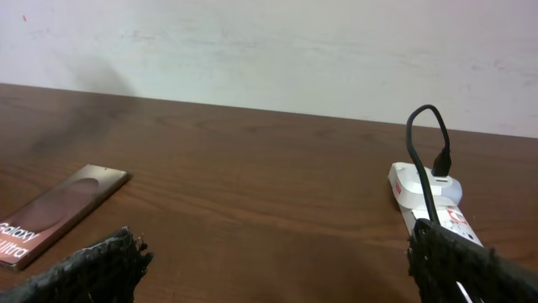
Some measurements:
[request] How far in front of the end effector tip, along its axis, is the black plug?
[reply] 0.220 m
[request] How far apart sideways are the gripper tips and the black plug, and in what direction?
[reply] right: 0.211 m
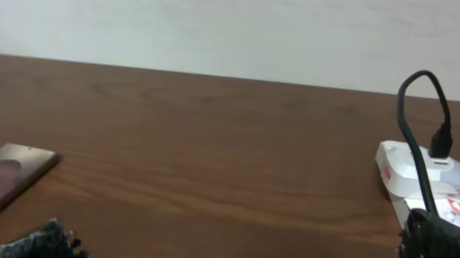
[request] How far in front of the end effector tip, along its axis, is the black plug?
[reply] 0.219 m
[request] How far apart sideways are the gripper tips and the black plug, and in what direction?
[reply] right: 0.211 m
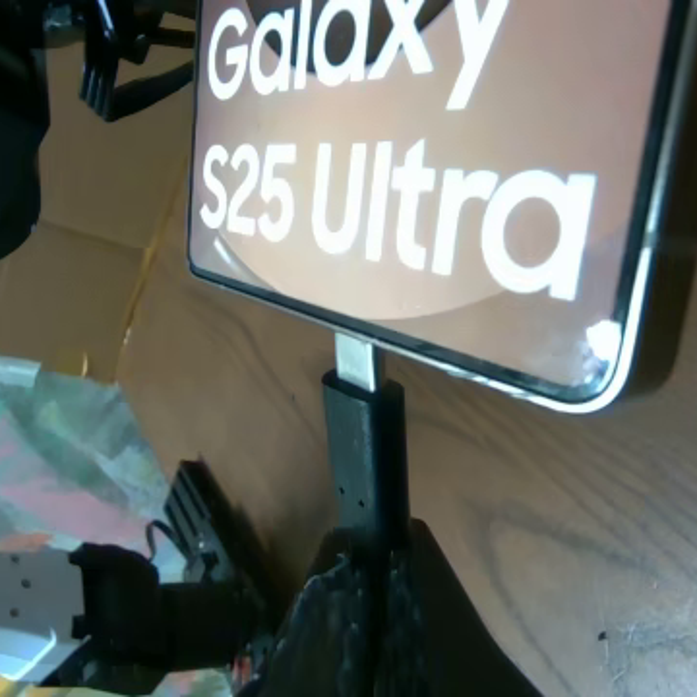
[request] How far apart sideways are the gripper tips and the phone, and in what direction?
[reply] right: 0.008 m
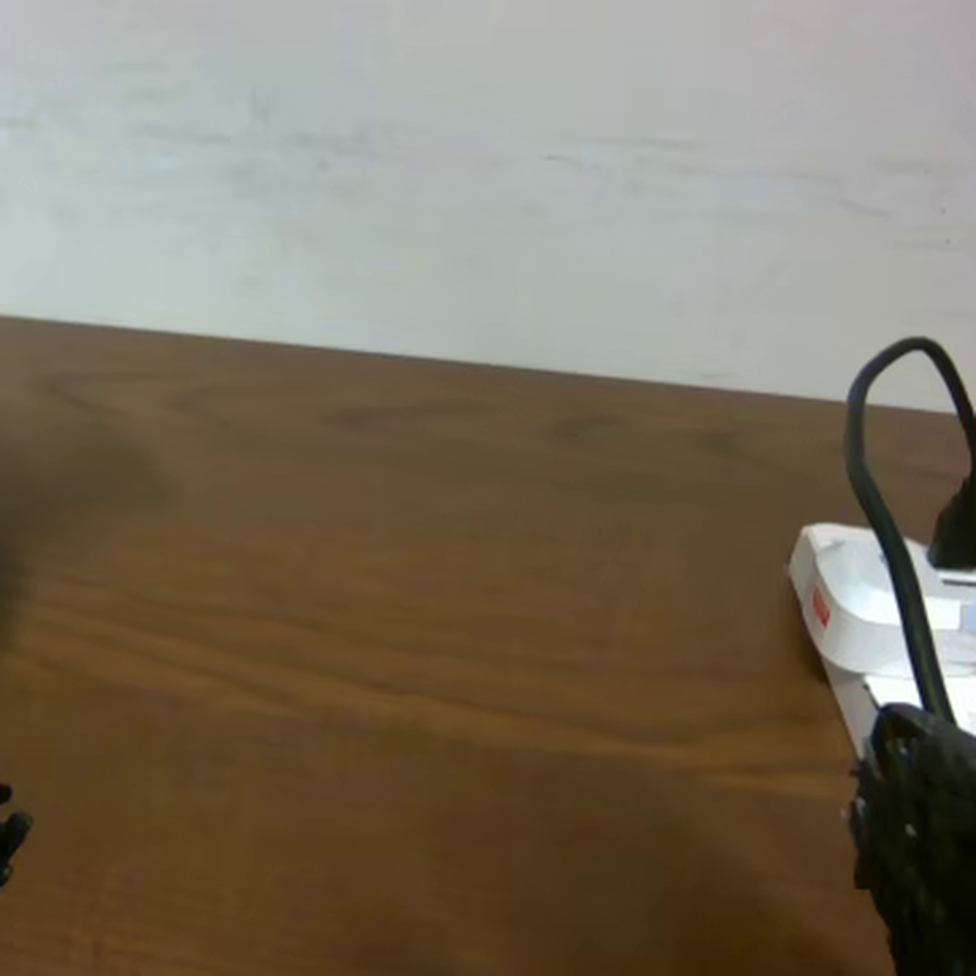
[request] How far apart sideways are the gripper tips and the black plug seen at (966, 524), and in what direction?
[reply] right: 0.212 m
